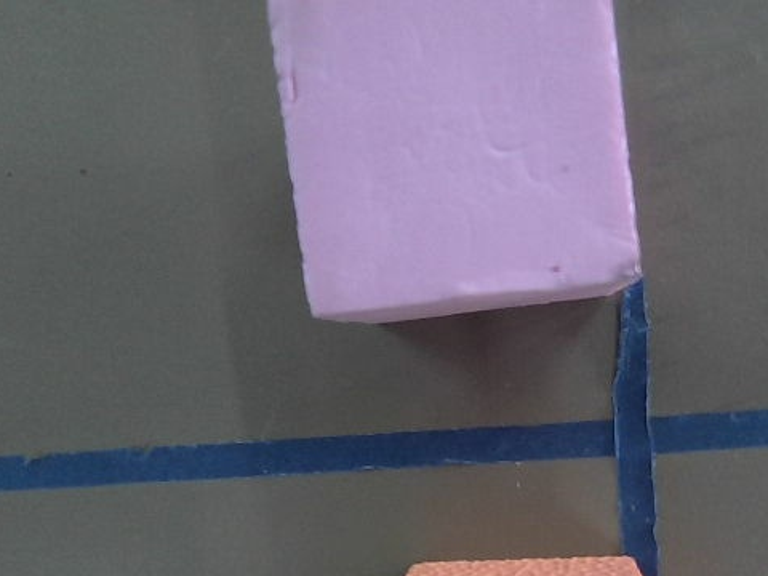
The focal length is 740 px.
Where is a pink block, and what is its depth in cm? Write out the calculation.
Location: (456, 132)
Edge pixels: (289, 165), (625, 128)
Span in pixels = √((625 − 289)² + (165 − 128)²) = 338 px
True span ≈ 6.2 cm
Distance from the camera = focal length × true span ÷ span in pixels = 740 × 6.2 ÷ 338 = 13.6 cm
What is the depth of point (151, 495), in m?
0.20
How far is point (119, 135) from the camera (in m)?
0.20
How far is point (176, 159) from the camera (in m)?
0.20
